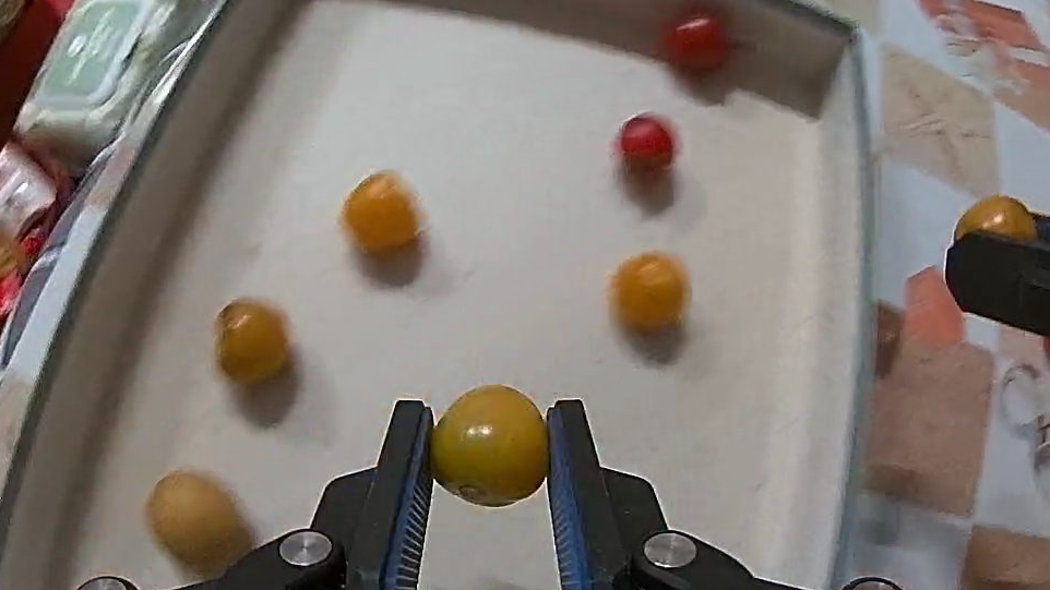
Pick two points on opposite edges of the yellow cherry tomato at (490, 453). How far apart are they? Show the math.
Actual size ≈ 2.2 cm
Endpoints: (490, 384), (490, 507)
Apparent size = 507 - 384 = 123 px
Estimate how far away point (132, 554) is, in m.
0.157
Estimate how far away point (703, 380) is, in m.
0.189
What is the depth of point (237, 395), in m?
0.177
